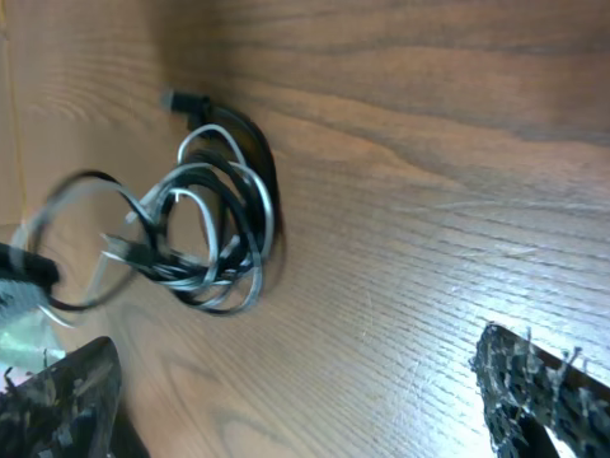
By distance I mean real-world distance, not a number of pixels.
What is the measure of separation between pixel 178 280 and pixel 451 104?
7.00 inches

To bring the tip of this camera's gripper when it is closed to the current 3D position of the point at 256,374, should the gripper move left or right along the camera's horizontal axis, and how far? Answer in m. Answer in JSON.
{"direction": "left", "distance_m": 0.029}

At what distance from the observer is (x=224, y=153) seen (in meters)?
0.265

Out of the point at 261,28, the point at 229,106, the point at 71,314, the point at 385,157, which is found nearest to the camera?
the point at 385,157

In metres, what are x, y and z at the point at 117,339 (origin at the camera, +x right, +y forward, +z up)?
(-0.231, 0.497, -0.136)

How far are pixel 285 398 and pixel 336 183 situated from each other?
0.464 feet

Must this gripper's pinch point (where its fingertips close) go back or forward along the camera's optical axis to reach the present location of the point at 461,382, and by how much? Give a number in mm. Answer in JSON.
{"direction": "forward", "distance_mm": 71}

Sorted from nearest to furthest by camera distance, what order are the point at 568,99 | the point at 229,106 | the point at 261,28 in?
the point at 568,99
the point at 261,28
the point at 229,106

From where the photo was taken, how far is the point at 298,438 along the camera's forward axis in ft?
0.823

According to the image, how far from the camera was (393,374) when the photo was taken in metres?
0.190

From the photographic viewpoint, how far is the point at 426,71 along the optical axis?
0.158 metres

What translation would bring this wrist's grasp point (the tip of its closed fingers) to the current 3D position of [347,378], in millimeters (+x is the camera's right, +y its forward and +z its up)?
(26, 118, -42)

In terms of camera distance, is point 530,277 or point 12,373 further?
point 12,373

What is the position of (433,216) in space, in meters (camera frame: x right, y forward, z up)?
(0.051, 0.165, 0.005)

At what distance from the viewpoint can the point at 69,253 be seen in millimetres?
626

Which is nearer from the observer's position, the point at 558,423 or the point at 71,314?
the point at 558,423

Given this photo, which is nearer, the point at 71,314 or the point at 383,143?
the point at 383,143

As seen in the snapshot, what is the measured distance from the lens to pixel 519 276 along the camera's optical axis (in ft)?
0.473

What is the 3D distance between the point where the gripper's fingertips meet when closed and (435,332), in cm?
9.6

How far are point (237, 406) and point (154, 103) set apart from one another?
0.812ft

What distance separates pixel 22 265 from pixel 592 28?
247 mm

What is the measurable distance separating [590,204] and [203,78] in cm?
23.2

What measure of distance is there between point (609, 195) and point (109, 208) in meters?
0.450

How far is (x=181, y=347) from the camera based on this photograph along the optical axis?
1.187ft

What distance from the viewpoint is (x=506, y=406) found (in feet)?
0.282

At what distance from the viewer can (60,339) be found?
0.774m

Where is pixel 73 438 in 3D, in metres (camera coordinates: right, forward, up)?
(-0.046, 0.080, -0.042)
